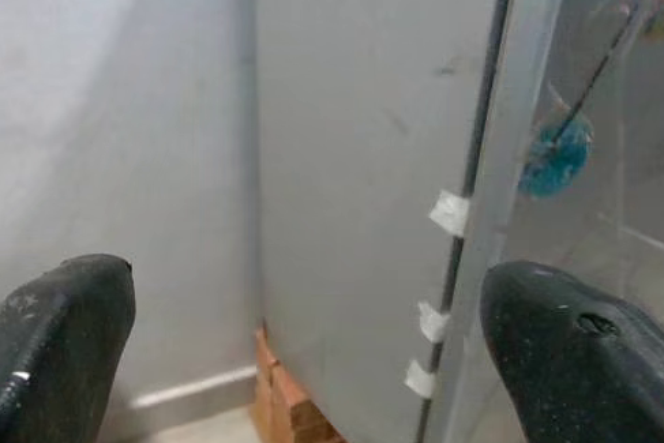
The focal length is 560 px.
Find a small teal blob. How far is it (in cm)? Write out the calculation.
Pixel: (556, 161)
Opposite edges: (536, 197), (575, 119)
Size in pixels = sqrt((575 - 536)^2 + (197 - 119)^2) = 87 px
Actual size: about 6.7 cm
Depth = focal length * actual size / size in pixels = 560 * 6.7 / 87 = 43.1 cm
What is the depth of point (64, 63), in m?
0.731
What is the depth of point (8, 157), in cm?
75.7
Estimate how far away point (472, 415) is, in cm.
58.2
